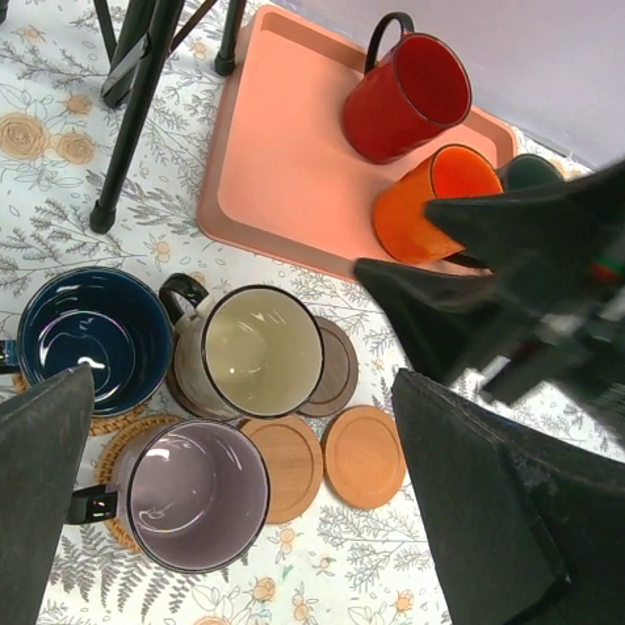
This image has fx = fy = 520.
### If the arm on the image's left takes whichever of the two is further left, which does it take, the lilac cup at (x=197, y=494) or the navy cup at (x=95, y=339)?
the navy cup

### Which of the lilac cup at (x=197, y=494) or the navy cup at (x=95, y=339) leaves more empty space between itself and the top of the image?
the lilac cup

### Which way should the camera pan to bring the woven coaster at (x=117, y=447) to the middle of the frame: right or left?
left

